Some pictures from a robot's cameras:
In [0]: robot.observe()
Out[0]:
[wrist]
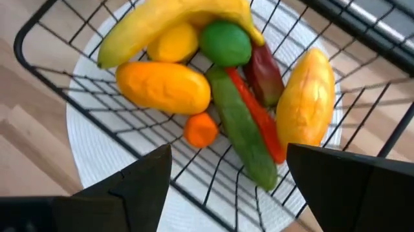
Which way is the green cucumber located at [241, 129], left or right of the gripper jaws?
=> right
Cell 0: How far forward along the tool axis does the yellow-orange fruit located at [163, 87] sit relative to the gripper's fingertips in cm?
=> 13.0 cm
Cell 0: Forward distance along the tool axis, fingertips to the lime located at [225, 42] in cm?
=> 15.1 cm
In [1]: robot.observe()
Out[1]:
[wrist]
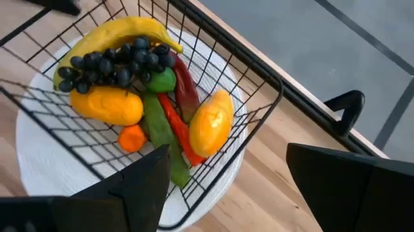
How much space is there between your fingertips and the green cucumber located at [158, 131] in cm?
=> 22.4 cm
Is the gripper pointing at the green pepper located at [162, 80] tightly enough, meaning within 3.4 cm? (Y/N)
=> N
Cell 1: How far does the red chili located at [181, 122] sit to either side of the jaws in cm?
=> 5.8 cm left
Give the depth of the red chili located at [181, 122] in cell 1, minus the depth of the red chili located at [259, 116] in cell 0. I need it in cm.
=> 8.4 cm
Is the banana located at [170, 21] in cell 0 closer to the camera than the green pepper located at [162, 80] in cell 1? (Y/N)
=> Y
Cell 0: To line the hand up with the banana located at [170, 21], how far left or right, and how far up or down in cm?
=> 5.6 cm left, then 7.3 cm up
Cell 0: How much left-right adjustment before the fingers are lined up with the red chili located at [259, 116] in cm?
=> 4.6 cm right
